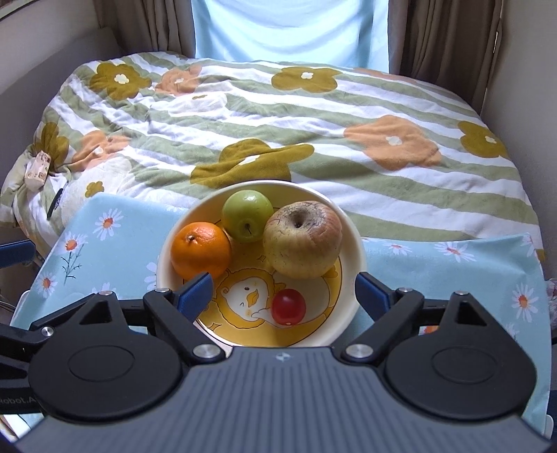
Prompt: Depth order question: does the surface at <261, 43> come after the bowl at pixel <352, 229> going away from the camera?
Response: yes

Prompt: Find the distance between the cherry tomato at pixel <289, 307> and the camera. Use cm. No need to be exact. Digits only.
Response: 21

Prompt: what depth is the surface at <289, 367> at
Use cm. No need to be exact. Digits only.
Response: 5

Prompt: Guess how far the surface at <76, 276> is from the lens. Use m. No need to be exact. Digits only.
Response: 0.26

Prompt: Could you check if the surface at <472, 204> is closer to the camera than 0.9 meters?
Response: yes

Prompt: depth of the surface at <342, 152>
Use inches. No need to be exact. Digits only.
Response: 25

